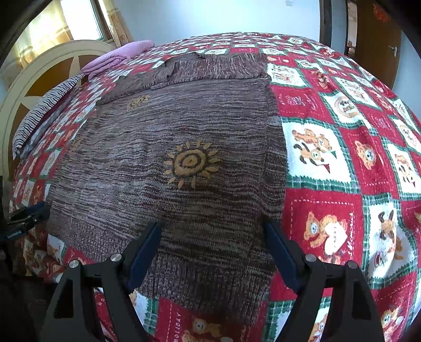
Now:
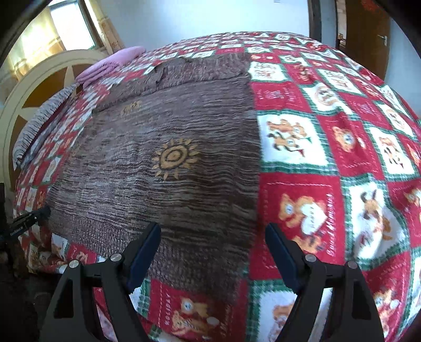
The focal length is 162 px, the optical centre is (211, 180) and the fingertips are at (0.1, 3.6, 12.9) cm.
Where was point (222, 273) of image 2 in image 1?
[243, 296]
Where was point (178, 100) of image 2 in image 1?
[192, 98]
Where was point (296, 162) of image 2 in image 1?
[321, 177]
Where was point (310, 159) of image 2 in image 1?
[334, 175]
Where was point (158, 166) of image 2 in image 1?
[172, 171]
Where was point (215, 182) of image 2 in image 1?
[238, 196]
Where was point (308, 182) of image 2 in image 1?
[332, 200]
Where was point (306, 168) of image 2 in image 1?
[331, 185]
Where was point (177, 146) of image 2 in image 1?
[194, 150]
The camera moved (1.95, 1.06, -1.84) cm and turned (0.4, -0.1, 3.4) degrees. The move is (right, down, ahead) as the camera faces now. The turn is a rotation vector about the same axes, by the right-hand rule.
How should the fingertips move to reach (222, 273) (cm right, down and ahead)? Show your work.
Same point in image 1: (243, 296)
Lens distortion: too large to triangulate
Depth ≈ 11.3 cm
Right of the camera ≈ 0.9 cm
Down from the camera ≈ 7.3 cm
Offset = (right, down, depth) - fingertips = (0.9, 7.3, 11.3) - (0.1, 3.6, 12.9) = (0.8, 3.7, -1.6) cm
If I closed now, would that point be between the fingertips? no
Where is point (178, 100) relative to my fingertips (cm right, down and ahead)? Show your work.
Same point in image 1: (192, 98)
Lens distortion: too large to triangulate
Depth ≈ 24.2 cm
Right of the camera ≈ -5.6 cm
Down from the camera ≈ -13.3 cm
Offset = (right, down, depth) - fingertips = (-5.6, -13.3, 24.2) - (0.1, 3.6, 12.9) = (-5.7, -16.9, 11.3) cm
If I closed now, would that point be between the fingertips? no
